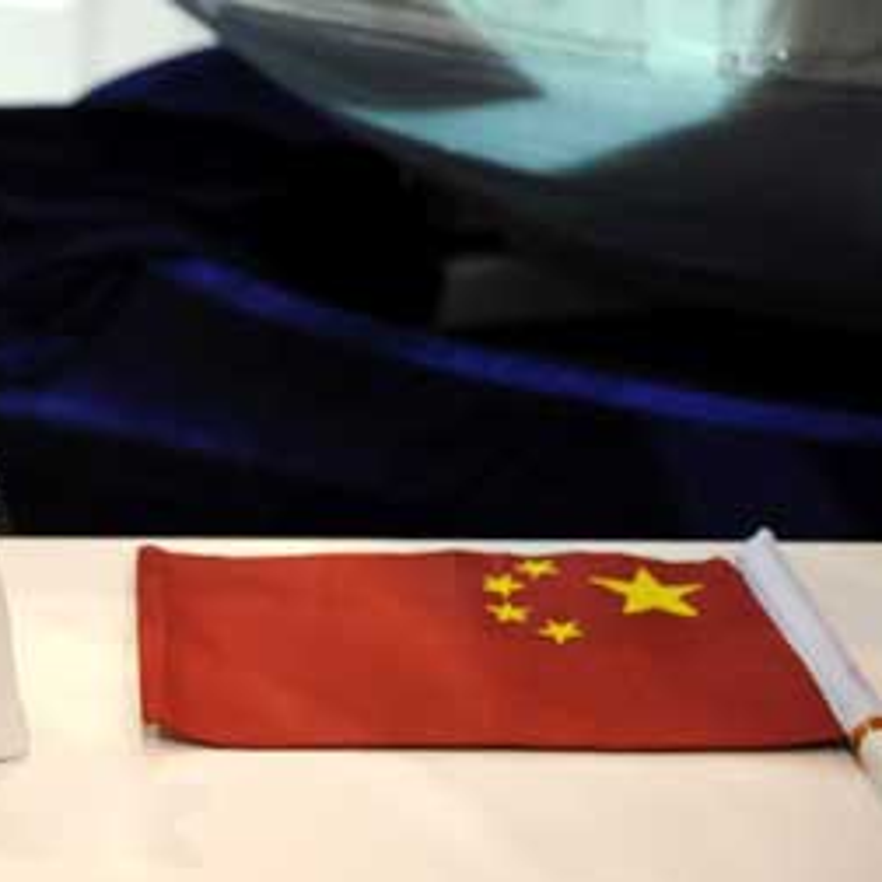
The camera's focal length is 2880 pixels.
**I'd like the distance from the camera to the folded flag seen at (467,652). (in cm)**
About 185.9cm

